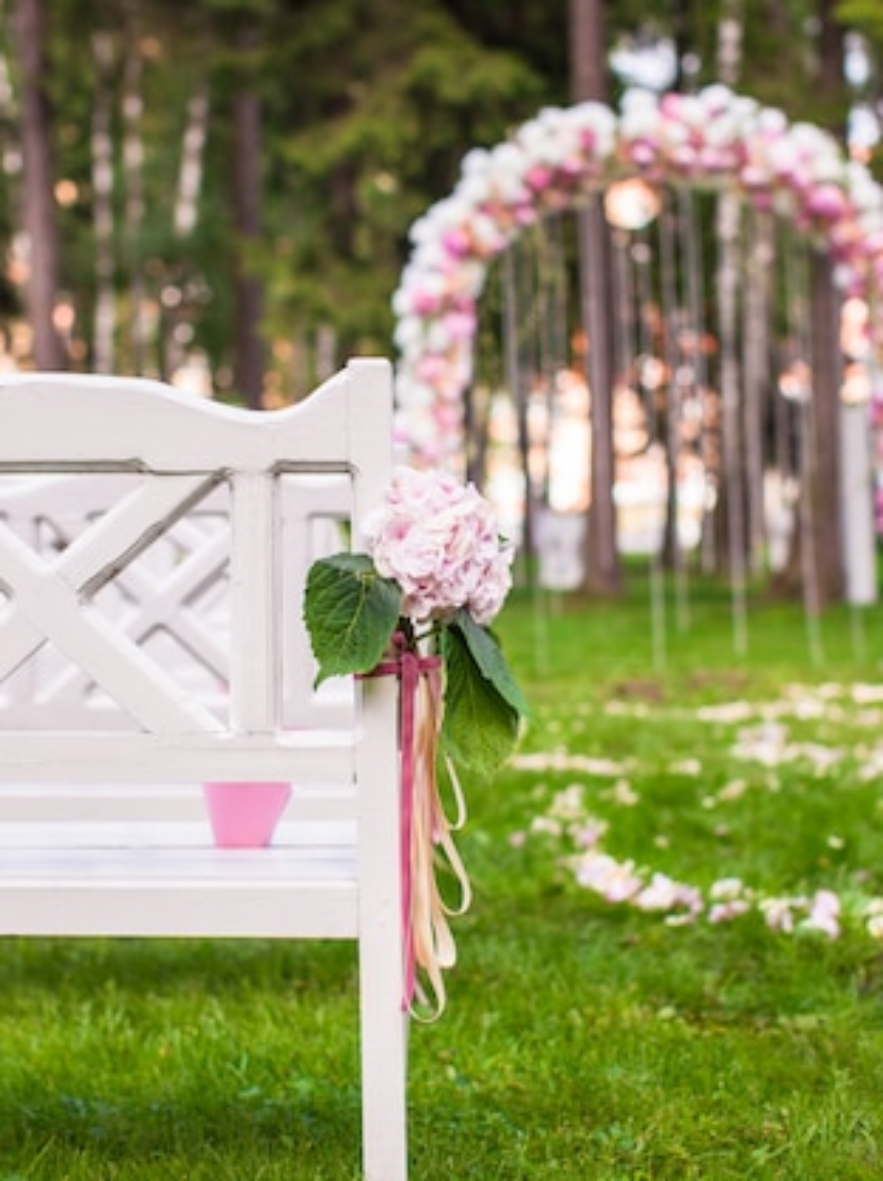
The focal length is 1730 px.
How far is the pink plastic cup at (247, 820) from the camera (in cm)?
250.8
